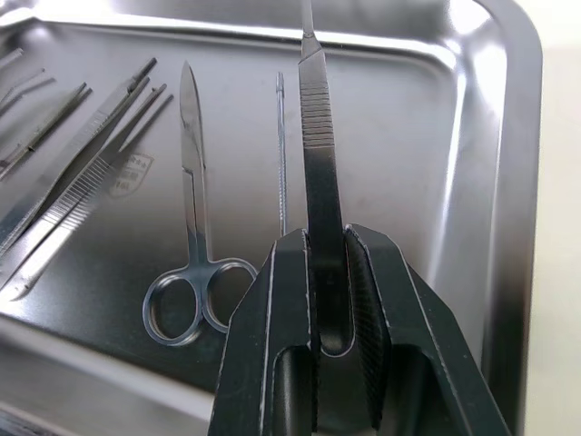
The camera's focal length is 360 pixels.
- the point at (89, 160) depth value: 15.5 centimetres.
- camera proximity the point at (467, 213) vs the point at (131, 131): The point at (467, 213).
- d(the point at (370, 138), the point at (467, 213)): 4.7 centimetres.
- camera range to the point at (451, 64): 14.8 centimetres.
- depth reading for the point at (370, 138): 14.1 centimetres.
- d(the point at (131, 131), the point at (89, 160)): 2.2 centimetres.
